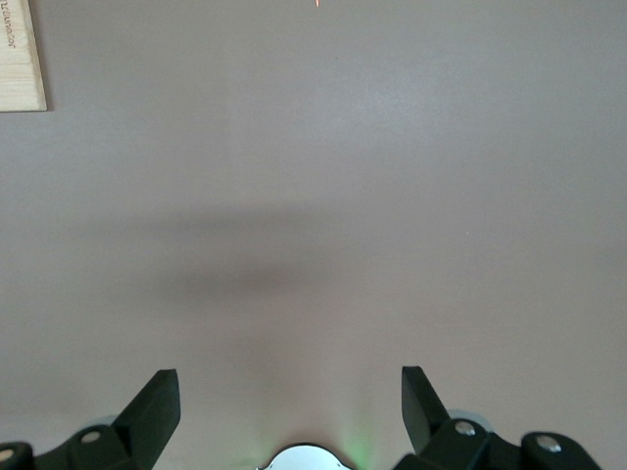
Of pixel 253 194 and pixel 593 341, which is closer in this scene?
pixel 253 194

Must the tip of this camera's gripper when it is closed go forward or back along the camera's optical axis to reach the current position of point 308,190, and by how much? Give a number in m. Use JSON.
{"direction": "forward", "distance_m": 0.430}

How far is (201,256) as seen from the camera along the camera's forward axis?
2.032ft

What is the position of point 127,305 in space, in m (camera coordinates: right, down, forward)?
(-0.319, 0.118, 0.641)

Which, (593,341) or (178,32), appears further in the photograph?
(593,341)

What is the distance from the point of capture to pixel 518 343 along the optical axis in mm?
646

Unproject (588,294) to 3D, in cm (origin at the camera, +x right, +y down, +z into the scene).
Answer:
(45.3, 9.6, 62.5)

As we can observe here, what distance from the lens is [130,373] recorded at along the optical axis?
66.9 cm

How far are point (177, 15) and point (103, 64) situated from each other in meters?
0.13

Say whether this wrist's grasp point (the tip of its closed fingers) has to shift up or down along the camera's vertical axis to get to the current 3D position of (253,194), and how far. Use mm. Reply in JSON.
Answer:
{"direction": "up", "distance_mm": 126}

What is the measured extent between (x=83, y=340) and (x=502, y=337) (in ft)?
2.37

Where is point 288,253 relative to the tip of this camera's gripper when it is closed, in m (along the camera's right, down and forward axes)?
(-0.034, -0.033, 0.452)

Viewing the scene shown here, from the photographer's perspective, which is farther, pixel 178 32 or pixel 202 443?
pixel 202 443

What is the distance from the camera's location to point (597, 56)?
0.54 meters

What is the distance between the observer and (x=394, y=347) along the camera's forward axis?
0.65m

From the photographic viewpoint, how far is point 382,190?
59.2 centimetres

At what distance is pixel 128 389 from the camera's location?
0.68 m

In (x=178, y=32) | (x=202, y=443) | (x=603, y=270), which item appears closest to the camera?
(x=178, y=32)

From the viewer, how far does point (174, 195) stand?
598 mm

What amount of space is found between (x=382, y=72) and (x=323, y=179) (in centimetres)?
17.8

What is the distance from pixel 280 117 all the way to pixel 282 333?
353 millimetres

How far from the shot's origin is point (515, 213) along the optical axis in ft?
1.96

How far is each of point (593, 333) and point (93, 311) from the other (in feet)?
2.80

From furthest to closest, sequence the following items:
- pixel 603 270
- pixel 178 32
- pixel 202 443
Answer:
pixel 202 443 > pixel 603 270 > pixel 178 32

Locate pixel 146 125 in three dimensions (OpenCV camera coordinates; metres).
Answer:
(-0.258, -0.169, 0.575)

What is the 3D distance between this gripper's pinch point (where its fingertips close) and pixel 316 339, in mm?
499

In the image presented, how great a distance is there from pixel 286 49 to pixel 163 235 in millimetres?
345
